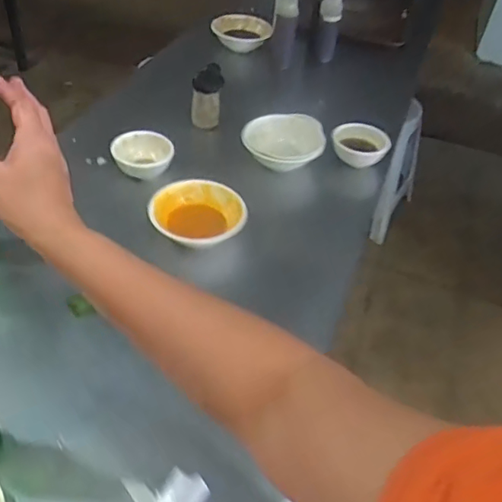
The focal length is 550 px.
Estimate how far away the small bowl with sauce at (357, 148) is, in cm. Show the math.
Opposite edges: (332, 144), (391, 144)
Real size ≈ 11.3 cm
Size in pixels = 391 - 332 = 59 px
Distance from the camera = focal length × real size / size in pixels = 550 × 11.3 / 59 = 105.3 cm
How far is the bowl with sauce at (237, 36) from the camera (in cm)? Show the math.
Opposite edges: (210, 28), (273, 28)
Real size ≈ 16.0 cm
Size in pixels = 273 - 210 = 63 px
Distance from the camera = focal length × real size / size in pixels = 550 × 16.0 / 63 = 139.7 cm
